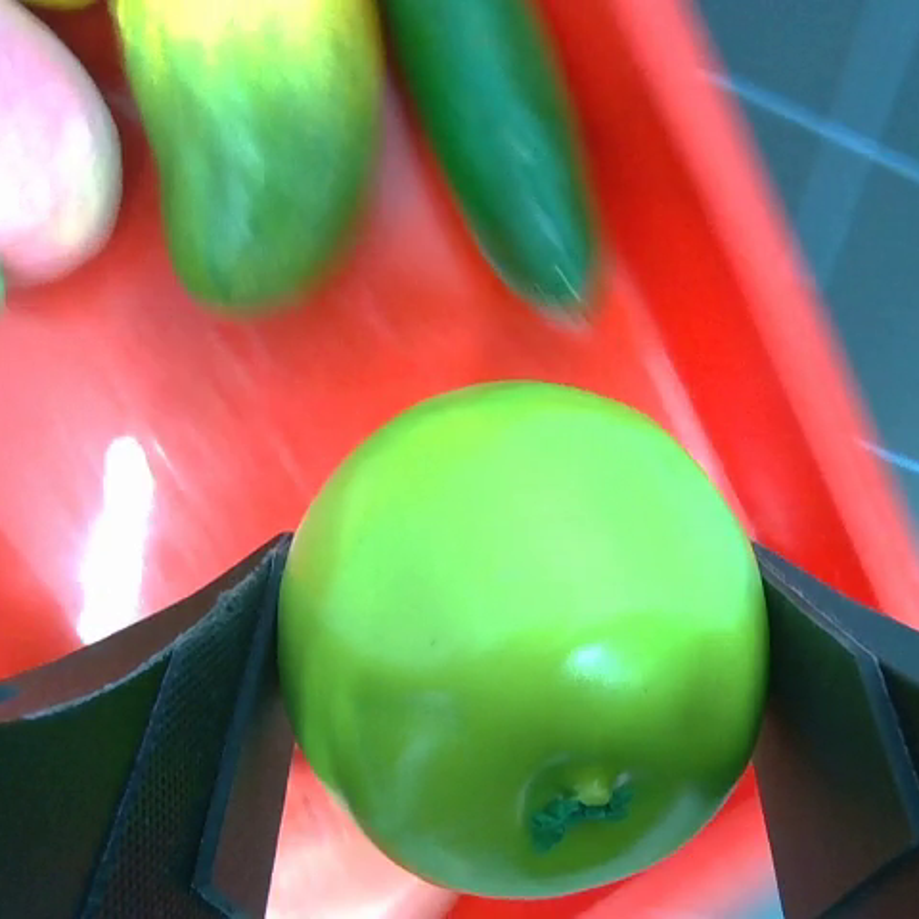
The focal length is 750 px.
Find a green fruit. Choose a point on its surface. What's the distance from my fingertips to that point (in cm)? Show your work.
Where the fingertips would meet: pixel (524, 555), depth ≈ 14.9 cm
Green fruit: pixel (257, 90), depth ≈ 19.6 cm
Ahead = object depth − fingertip depth = 19.6 − 14.9 = 4.7 cm
Right of the fingertips ≈ -7.1 cm
Down from the fingertips ≈ -11.6 cm
Distance = √(ahead² + right² + down²) = √(4.7² + (-7.1)² + (-11.6)²) = 14.4 cm
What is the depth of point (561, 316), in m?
0.268
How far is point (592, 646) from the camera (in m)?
0.087
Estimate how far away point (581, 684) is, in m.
0.086
